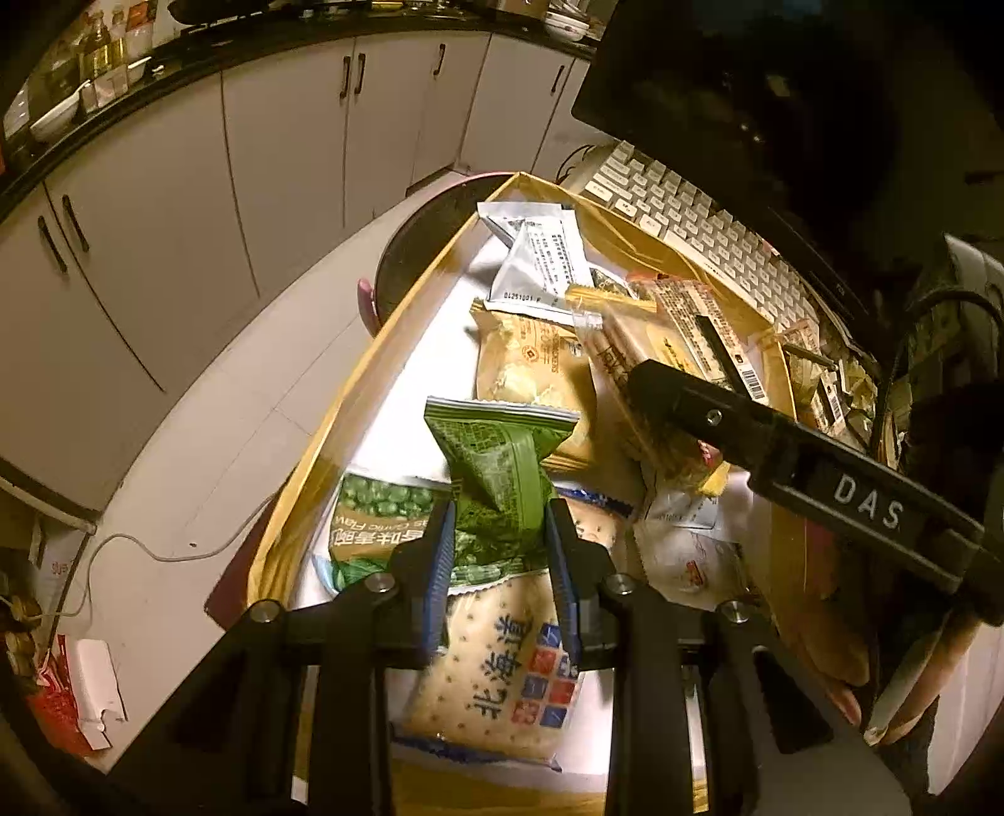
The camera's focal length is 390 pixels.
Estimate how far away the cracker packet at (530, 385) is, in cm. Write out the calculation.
Real size ≈ 5.1 cm
Endpoints: (476, 389), (592, 382)
Size in the image = √((592 - 476)² + (389 - 382)²) = 116 px
Depth = focal length · real size / size in the image = 390 · 5.1 / 116 = 17.1 cm
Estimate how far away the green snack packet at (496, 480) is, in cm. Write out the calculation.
Real size ≈ 5.9 cm
Endpoints: (490, 581), (502, 402)
Size in the image = √((502 - 490)² + (581 - 402)²) = 179 px
Depth = focal length · real size / size in the image = 390 · 5.9 / 179 = 12.9 cm
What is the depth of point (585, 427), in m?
0.160
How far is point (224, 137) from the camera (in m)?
0.458
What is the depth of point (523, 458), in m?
0.123
